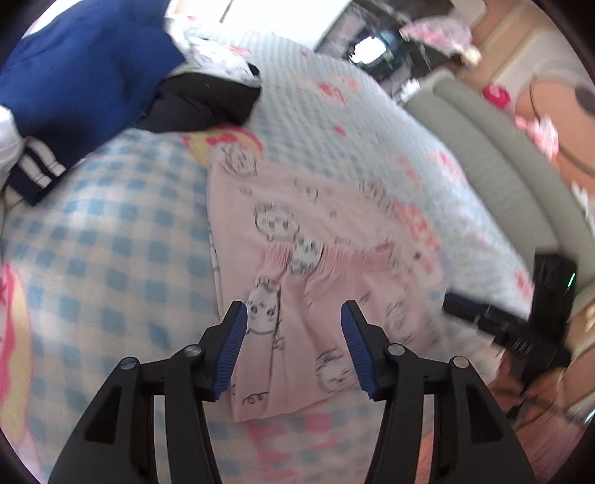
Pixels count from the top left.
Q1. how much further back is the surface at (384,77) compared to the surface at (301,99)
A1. 43.8 inches

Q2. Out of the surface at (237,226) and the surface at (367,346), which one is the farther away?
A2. the surface at (237,226)

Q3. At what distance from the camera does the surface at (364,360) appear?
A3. 3.0 inches

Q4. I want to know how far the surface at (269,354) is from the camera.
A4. 5.2 inches

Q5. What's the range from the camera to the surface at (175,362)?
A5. 2.6 inches

